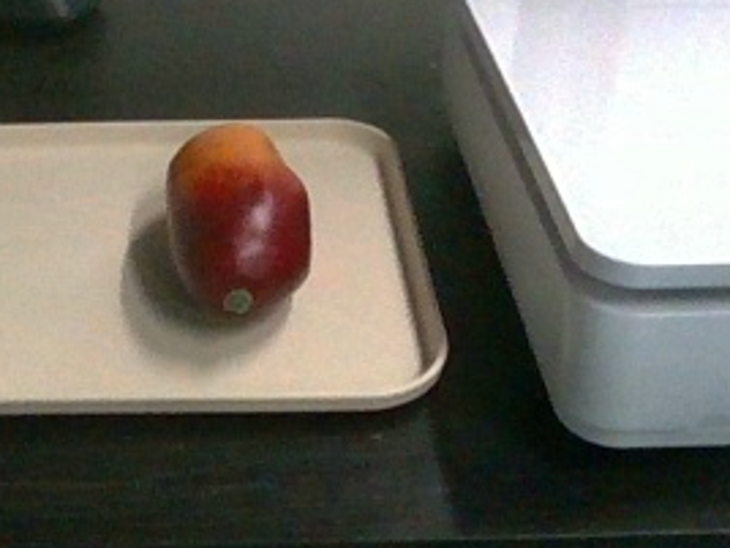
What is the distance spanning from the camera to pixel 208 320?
17.94 inches

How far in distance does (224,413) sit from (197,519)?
0.170 ft

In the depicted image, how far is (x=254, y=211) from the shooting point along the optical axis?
431mm

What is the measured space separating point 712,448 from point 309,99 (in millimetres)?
315

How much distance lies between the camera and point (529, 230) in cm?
41.8

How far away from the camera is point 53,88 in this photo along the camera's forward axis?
0.636 metres

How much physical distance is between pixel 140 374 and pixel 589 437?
169 mm

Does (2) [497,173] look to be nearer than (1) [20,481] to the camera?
No

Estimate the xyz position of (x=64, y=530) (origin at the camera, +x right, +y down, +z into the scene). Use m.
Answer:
(-0.102, 0.086, 0.370)

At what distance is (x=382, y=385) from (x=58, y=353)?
130 mm

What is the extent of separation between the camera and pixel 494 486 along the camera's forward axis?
394 millimetres

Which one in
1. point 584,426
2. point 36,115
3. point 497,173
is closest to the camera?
point 584,426

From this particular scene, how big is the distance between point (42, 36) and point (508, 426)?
44.3 cm

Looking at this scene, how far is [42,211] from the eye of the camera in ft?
1.707

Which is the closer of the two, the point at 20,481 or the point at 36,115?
the point at 20,481

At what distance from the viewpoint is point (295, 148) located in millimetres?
574

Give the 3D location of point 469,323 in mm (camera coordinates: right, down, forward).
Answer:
(43, 19, 465)

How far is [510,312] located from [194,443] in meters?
0.147

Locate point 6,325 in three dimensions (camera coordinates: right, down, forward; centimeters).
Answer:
(-14.9, 2.2, 44.8)

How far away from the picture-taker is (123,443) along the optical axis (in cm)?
40.1

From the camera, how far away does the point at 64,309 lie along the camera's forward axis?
458 millimetres

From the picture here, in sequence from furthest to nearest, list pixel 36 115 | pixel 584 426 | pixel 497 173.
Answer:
1. pixel 36 115
2. pixel 497 173
3. pixel 584 426
